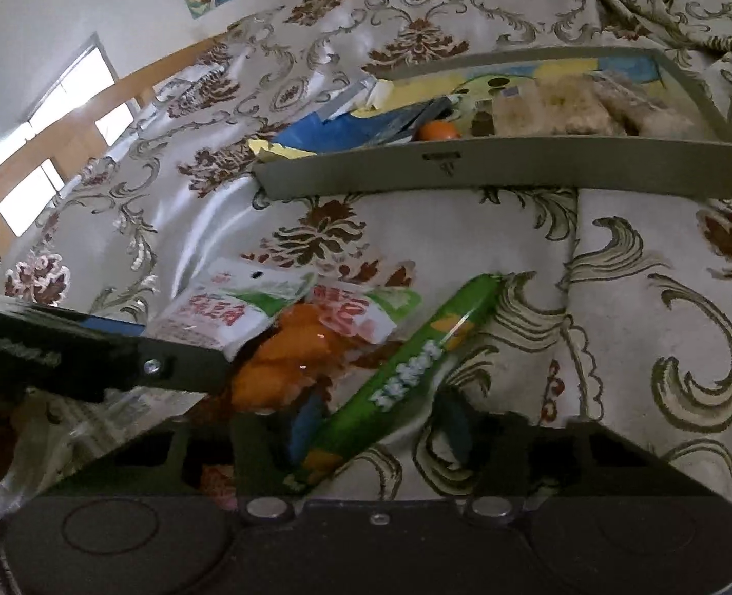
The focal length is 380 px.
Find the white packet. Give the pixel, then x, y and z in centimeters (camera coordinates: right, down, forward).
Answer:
[227,310], at (-7.6, 0.7, 20.0)

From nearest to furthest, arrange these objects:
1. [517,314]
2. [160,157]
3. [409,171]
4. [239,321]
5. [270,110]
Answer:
[517,314] < [239,321] < [409,171] < [160,157] < [270,110]

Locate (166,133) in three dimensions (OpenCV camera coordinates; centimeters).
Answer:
(-28.4, -23.1, 45.5)

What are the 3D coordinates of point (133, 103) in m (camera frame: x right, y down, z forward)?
(-0.516, -0.428, 0.650)

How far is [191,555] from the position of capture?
0.041 meters

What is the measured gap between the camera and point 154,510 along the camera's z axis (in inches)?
1.92

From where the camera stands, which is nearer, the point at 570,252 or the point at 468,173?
the point at 570,252

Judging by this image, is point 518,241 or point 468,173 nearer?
point 518,241

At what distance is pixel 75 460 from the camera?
15.0 cm

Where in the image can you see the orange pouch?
[294,356]

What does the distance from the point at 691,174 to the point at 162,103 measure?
77.5 cm

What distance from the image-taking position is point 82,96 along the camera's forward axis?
4.010 feet

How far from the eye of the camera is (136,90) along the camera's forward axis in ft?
2.029

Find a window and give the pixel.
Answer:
(83,80)

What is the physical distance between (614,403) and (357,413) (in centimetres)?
9.6

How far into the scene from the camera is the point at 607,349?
12.1cm

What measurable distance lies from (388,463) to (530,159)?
0.174 m

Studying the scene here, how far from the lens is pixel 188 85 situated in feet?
2.081

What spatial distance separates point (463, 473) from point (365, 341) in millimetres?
77

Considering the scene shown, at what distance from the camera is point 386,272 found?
0.214m

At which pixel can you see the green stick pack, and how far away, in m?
(402, 376), 0.151 m
